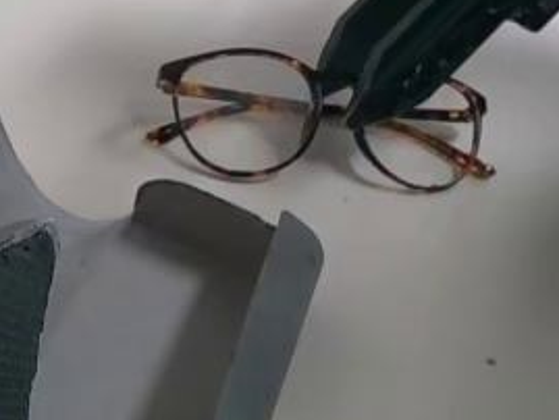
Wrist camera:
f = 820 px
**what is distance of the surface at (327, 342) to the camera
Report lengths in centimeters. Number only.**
23.6

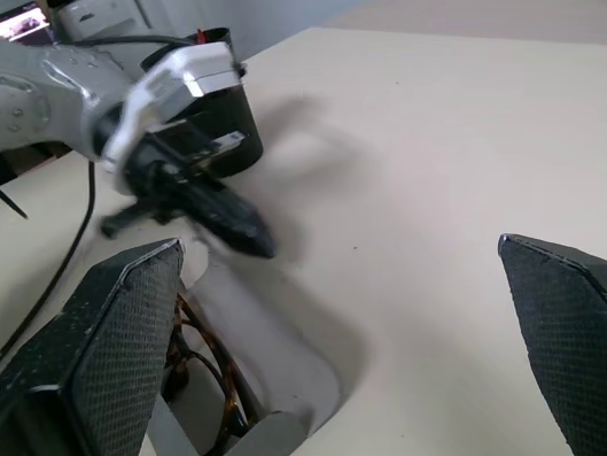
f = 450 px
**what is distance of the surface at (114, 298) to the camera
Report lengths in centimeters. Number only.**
6.9

